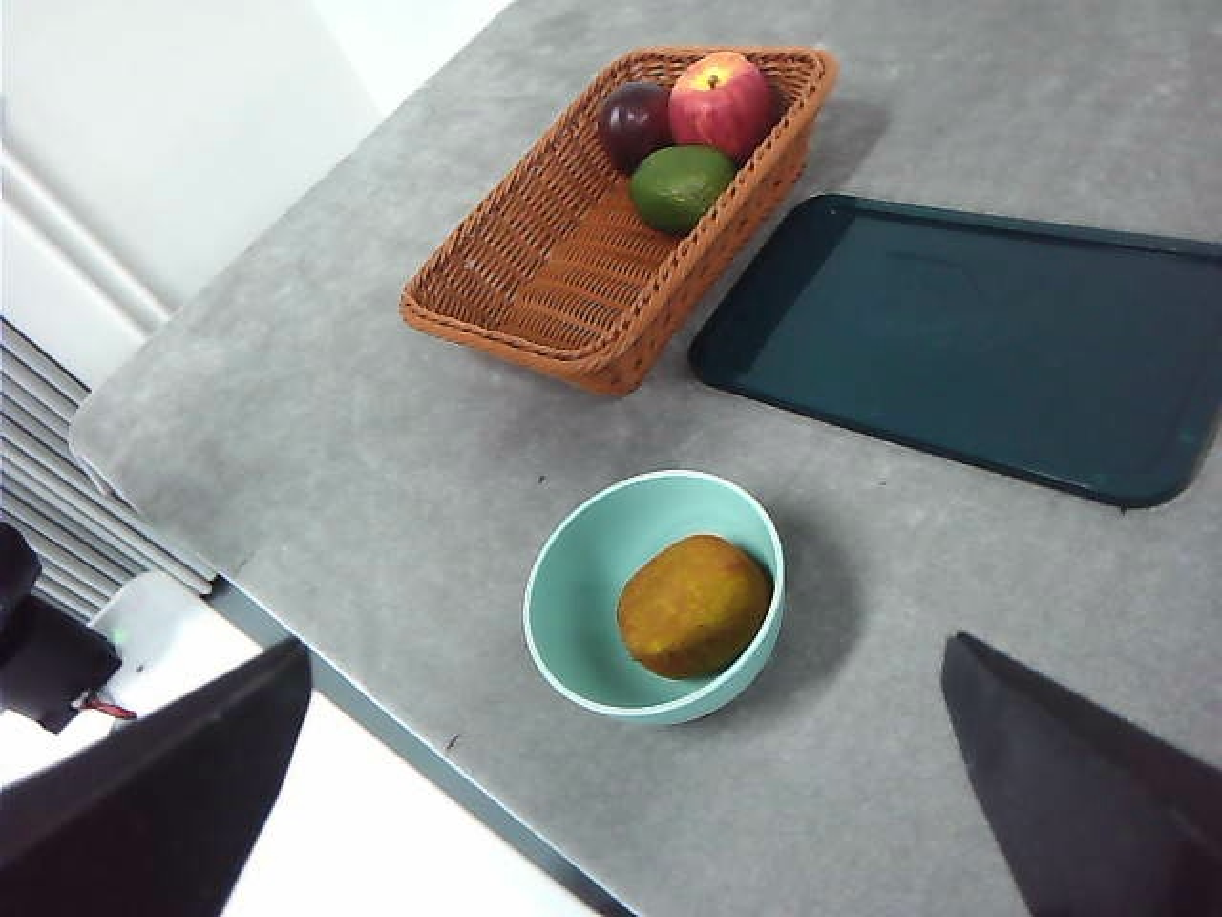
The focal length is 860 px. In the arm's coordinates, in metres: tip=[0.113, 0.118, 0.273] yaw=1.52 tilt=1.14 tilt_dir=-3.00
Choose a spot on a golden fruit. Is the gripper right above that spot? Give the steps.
Golden fruit: at (694, 606)
Where the gripper would land: below the image
Offset right in the image ≈ -0.052 m
Offset up in the image ≈ 0.140 m
Image right, in the arm's axes = (cos(yaw), sin(yaw)) = (cos(1.52), sin(1.52)) = (0.051, 0.999)
Image up, in the arm's axes = (-sin(yaw), cos(yaw)) = (-0.999, 0.051)
Move = offset right × image right + offset up × image up = -0.052 × (0.051, 0.999) + 0.140 × (-0.999, 0.051) = (-0.143, -0.045) m
Target = tip + move = (0.113, 0.118) + (-0.143, -0.045) = (-0.030, 0.073) m
Length of the move = √((-0.143)² + (-0.045)²) = 0.150 m
Lined up (within 0.02 m)? 0.150 ≥ 0.02, so no
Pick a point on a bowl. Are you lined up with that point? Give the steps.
Bowl: at (583, 602)
Where the gripper would land: below the image
Offset right in the image ≈ -0.112 m
Offset up in the image ≈ 0.164 m
Image right, in the arm's axes = (cos(yaw), sin(yaw)) = (cos(1.52), sin(1.52)) = (0.051, 0.999)
Image up, in the arm's axes = (-sin(yaw), cos(yaw)) = (-0.999, 0.051)
Move = offset right × image right + offset up × image up = -0.112 × (0.051, 0.999) + 0.164 × (-0.999, 0.051) = (-0.170, -0.104) m
Target = tip + move = (0.113, 0.118) + (-0.170, -0.104) = (-0.057, 0.014) m
Length of the move = √((-0.170)² + (-0.104)²) = 0.199 m
Lined up (within 0.02 m)? 0.199 ≥ 0.02, so no
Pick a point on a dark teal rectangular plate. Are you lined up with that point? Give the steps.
Dark teal rectangular plate: at (974, 344)
Where the gripper would land: below the image
Offset right in the image ≈ 0.098 m
Offset up in the image ≈ 0.287 m
Image right, in the arm's axes = (cos(yaw), sin(yaw)) = (cos(1.52), sin(1.52)) = (0.051, 0.999)
Image up, in the arm's axes = (-sin(yaw), cos(yaw)) = (-0.999, 0.051)
Move = offset right × image right + offset up × image up = 0.098 × (0.051, 0.999) + 0.287 × (-0.999, 0.051) = (-0.282, 0.113) m
Target = tip + move = (0.113, 0.118) + (-0.282, 0.113) = (-0.169, 0.231) m
Length of the move = √((-0.282)² + 0.113²) = 0.304 m
Lined up (within 0.02 m)? 0.304 ≥ 0.02, so no
